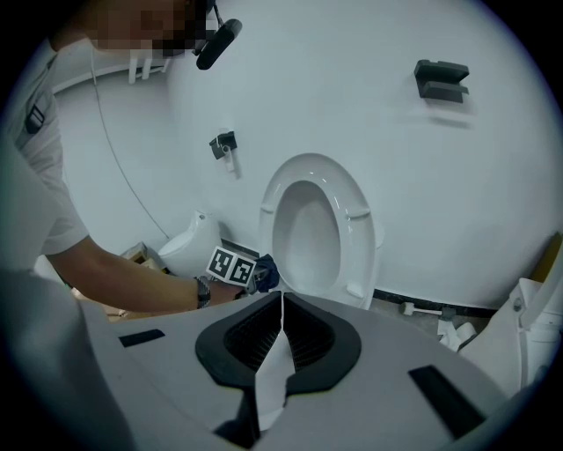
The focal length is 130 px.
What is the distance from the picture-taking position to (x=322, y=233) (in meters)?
0.345

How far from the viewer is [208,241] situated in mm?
1115

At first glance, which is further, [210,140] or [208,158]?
[208,158]

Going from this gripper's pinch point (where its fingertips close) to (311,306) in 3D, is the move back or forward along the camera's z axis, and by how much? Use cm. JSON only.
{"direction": "back", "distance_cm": 2.5}

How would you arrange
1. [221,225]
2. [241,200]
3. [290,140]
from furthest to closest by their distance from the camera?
[221,225], [241,200], [290,140]

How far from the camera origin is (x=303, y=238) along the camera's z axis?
389 mm

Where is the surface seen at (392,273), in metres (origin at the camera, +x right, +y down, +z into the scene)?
(0.565, 0.237, 0.556)

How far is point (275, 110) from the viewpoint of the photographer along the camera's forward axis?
1.690 feet

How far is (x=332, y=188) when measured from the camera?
26.5 cm

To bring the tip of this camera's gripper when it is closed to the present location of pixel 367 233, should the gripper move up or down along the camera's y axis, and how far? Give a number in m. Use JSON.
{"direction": "up", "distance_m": 0.040}

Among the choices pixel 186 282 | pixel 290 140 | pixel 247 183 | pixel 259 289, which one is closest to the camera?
pixel 186 282

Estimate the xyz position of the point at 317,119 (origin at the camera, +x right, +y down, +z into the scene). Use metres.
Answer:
(0.137, -0.442, 0.447)

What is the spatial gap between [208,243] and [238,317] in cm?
124.5

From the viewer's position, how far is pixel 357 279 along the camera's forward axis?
31.1 centimetres

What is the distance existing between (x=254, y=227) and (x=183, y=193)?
110.8 cm

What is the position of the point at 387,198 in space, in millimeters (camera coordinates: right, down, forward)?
(411, -115, 443)

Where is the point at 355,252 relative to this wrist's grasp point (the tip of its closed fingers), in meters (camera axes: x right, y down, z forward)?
(0.173, 0.004, 0.175)

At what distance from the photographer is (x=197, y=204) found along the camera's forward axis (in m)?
1.520

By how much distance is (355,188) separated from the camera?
0.244 metres

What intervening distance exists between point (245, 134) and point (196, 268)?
46.30 inches

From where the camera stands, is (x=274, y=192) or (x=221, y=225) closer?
(x=274, y=192)

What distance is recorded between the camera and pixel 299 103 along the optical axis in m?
0.445

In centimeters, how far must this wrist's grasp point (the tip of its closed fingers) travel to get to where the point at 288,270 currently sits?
37.4

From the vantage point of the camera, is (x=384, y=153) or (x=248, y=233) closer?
(x=384, y=153)

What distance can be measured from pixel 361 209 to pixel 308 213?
0.143m

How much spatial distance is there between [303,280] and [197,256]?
1.055m

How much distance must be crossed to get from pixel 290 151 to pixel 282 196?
371mm
